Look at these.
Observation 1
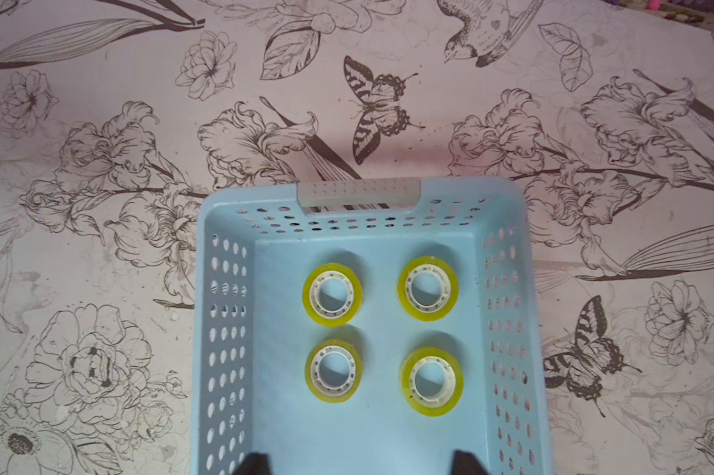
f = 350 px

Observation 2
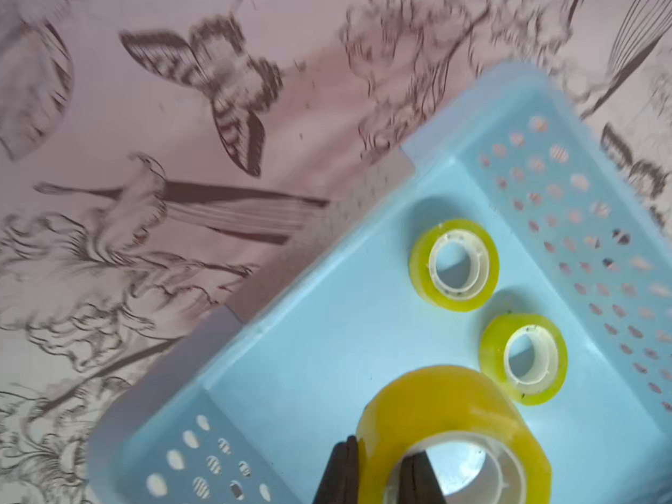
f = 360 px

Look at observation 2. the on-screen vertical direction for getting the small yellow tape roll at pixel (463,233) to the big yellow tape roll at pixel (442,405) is down
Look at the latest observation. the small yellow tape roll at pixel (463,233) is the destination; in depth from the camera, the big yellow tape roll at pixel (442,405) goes farther
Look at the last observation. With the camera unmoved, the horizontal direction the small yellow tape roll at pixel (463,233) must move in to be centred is left.
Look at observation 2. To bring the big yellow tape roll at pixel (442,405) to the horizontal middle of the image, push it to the left.
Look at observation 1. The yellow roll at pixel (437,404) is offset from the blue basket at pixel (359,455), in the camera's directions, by 6.0 centimetres right, 4.3 centimetres up and 1.4 centimetres back.
